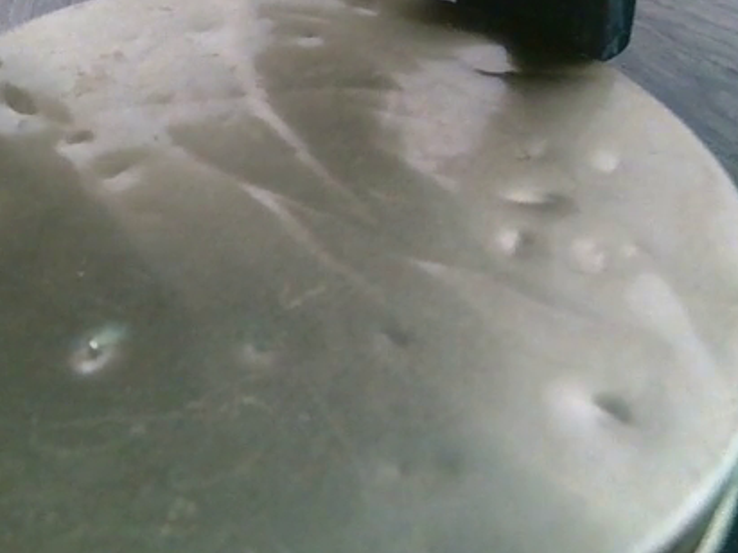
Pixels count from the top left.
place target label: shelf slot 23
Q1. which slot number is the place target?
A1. slot 23

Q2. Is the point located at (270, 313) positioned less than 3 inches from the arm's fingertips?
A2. yes

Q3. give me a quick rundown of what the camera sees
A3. A close, slightly blurry view of a pale grey-beige round surface with lots of dents, creases and shiny patches. A dark block-like part pokes in at the top right, and a dark grey streaky surface shows past the rim.

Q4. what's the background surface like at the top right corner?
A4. It's a dark grey surface with faint streaks, a bit like wood grain.

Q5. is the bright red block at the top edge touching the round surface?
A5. The block at the top edge is black or very dark, not red, and it looks to be at or just over the round surface.

